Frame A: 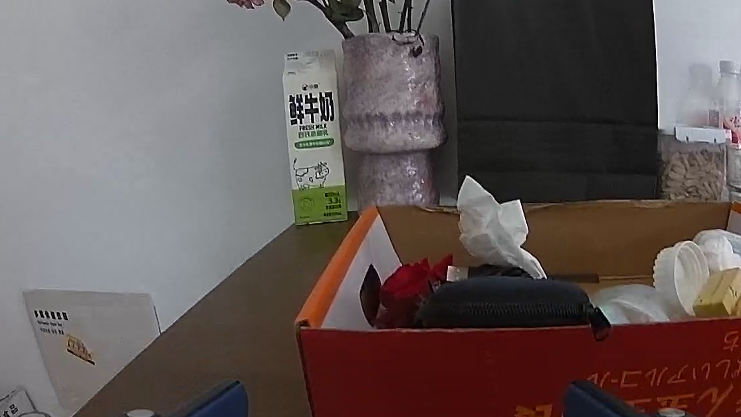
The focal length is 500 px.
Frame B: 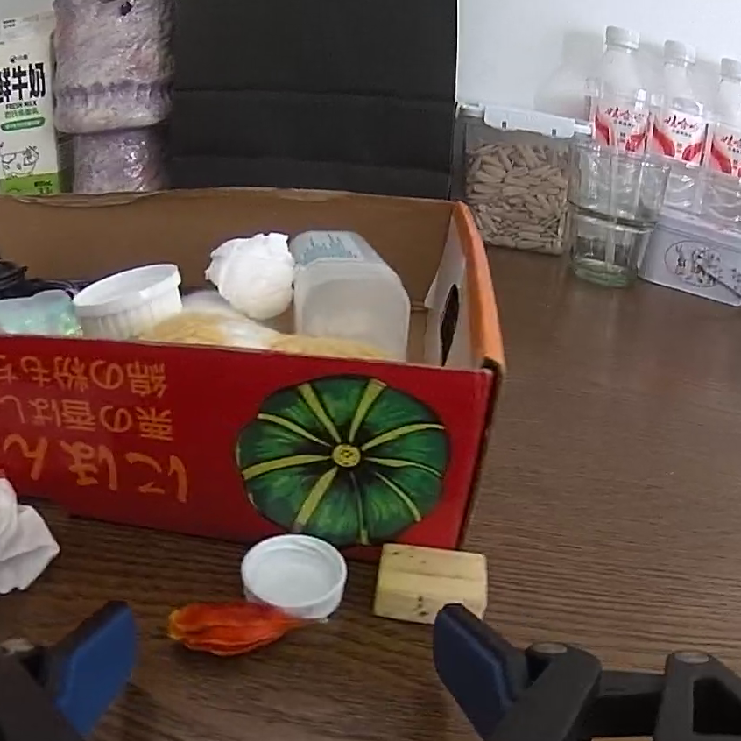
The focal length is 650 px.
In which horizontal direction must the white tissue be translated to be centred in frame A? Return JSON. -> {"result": "left"}
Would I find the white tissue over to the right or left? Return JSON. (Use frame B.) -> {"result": "left"}
